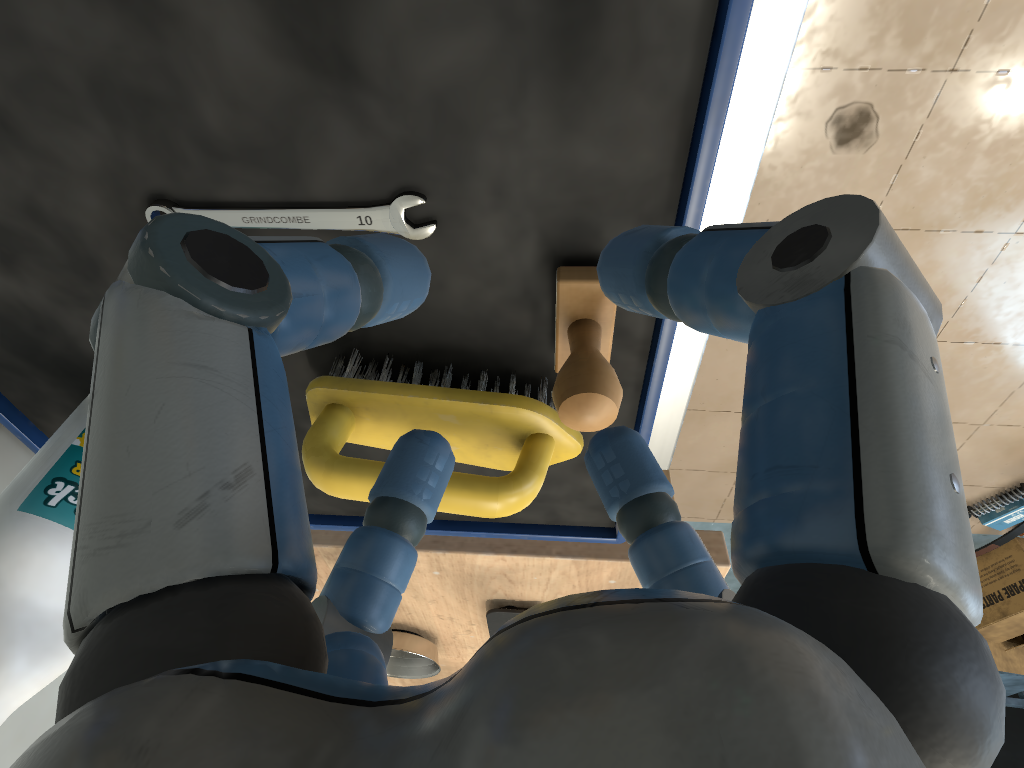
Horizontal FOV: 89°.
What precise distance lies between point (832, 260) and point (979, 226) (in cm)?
158.4

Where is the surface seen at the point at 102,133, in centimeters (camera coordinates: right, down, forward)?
(-18.1, -11.1, 23.1)

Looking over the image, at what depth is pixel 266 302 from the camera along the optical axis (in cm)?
7.8

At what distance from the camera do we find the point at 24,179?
0.818 ft

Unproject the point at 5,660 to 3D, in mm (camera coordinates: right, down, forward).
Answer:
(-249, 136, 257)

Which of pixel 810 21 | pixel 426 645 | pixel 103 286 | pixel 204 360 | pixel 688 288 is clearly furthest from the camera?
pixel 810 21

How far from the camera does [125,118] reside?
226 mm

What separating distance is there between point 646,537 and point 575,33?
0.178 metres

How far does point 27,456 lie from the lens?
0.398m

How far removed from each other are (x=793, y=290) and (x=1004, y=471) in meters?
2.448

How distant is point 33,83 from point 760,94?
31.0cm

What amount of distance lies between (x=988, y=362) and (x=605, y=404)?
6.011 ft

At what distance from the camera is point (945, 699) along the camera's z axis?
0.134ft

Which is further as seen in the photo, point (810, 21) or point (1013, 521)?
point (1013, 521)

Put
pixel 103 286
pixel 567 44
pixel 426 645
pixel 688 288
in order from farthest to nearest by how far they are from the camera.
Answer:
1. pixel 426 645
2. pixel 103 286
3. pixel 567 44
4. pixel 688 288

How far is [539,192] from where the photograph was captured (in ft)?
0.774

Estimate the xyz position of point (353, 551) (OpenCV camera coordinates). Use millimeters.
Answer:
(-44, 46, 144)

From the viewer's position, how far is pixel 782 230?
0.083m

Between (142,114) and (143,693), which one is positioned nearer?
(143,693)

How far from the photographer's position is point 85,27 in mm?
202

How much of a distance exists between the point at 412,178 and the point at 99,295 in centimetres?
20.4

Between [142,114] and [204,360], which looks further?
[142,114]

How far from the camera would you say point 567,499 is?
41.2cm
